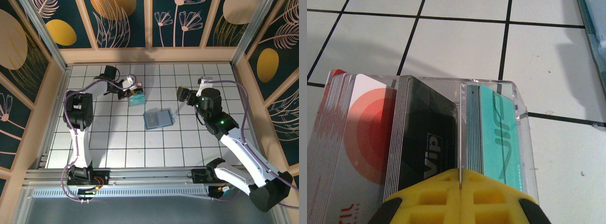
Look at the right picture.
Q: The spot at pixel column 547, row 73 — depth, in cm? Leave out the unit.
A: 16.9
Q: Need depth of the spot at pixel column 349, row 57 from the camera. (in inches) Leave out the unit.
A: 7.9
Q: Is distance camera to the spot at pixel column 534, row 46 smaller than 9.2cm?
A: No.
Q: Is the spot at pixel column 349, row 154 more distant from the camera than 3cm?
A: Yes.
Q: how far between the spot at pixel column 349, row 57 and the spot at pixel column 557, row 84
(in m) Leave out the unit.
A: 0.213
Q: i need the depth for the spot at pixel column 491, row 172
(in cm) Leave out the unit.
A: 10.1
